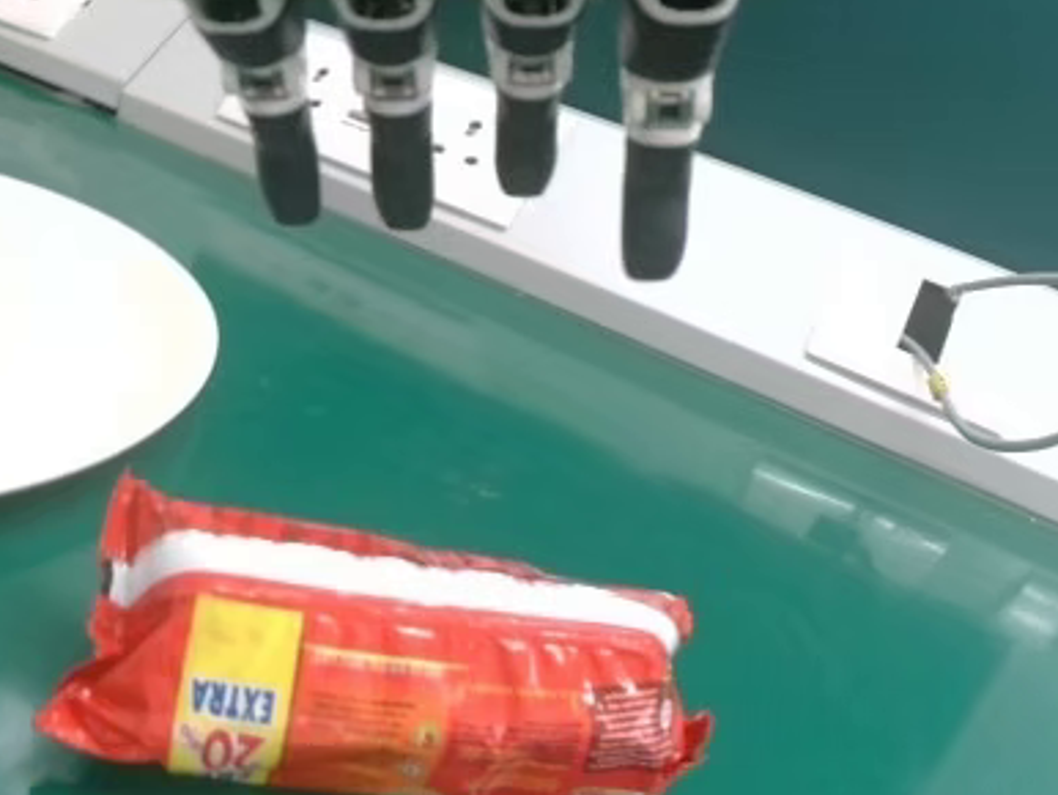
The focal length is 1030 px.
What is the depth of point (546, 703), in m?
0.207
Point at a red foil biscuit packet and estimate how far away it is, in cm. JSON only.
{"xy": [275, 651], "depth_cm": 19.9}
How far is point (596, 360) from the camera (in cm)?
50.7
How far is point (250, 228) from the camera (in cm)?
55.3
